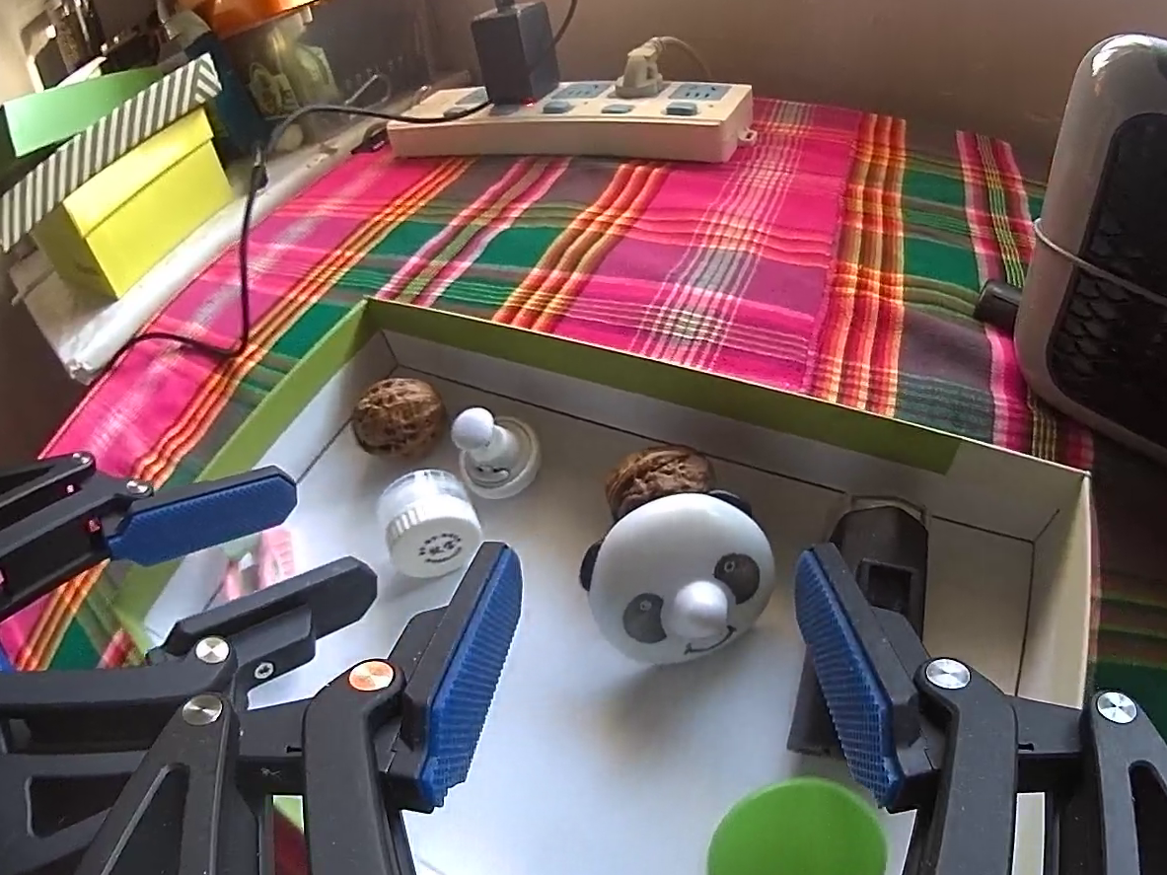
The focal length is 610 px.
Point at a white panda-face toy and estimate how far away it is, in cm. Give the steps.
Location: (682, 571)
Edge pixels: (592, 611), (766, 541)
Apparent size = √((766 - 592)² + (611 - 541)²) = 188 px
Physical size ≈ 4.4 cm
Depth = focal length × physical size / apparent size = 610 × 4.4 / 188 = 14.3 cm
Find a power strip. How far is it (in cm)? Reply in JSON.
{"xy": [687, 121], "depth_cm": 31.0}
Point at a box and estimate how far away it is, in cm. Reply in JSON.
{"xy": [560, 865], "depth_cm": 10.9}
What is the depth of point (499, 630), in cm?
10.2
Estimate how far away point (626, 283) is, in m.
0.247
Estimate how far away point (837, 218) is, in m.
0.275
